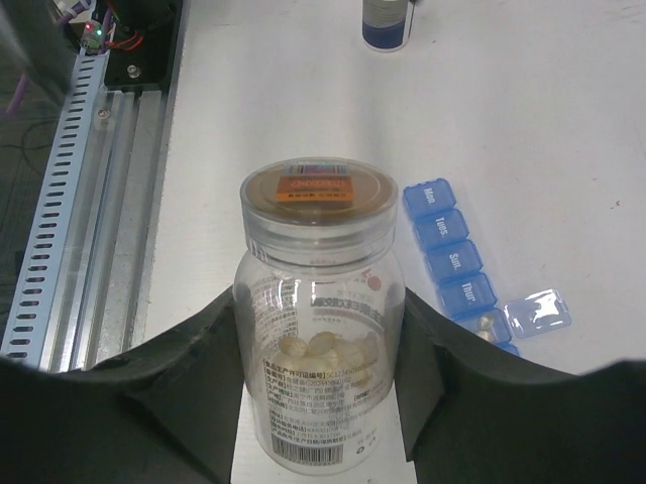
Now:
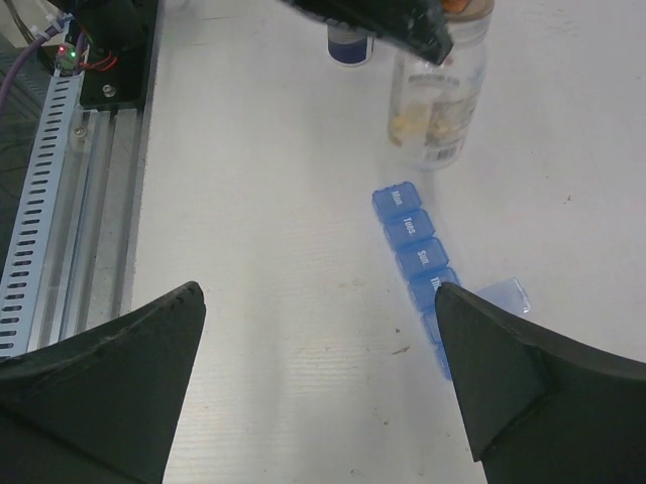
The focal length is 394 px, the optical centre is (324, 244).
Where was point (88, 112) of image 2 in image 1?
[112, 93]
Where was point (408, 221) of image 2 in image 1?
[440, 221]
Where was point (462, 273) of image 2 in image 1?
[496, 280]
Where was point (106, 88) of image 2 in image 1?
[131, 68]
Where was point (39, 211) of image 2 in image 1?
[61, 193]
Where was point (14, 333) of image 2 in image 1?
[34, 316]
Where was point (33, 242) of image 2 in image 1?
[55, 225]
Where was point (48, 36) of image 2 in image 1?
[75, 13]
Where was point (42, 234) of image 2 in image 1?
[64, 217]
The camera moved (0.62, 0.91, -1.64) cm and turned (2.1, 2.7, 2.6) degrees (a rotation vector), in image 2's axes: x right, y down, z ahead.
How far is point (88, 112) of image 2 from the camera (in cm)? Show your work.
In image 1: (112, 93)
Lens distortion: small
With the camera's turn undone = (112, 93) rotated by (-2.1, -2.7, -2.6) degrees = (84, 116)
Disparity in x = 84 − 88 = -4 px, too small to triangulate
Depth by eye ≈ 42.7 cm
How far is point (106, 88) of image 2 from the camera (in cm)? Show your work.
In image 1: (131, 68)
Lens distortion: small
With the camera's turn undone = (131, 68) rotated by (-2.1, -2.7, -2.6) degrees = (103, 90)
Disparity in x = 103 − 106 = -3 px, too small to triangulate
Depth by eye ≈ 42.8 cm
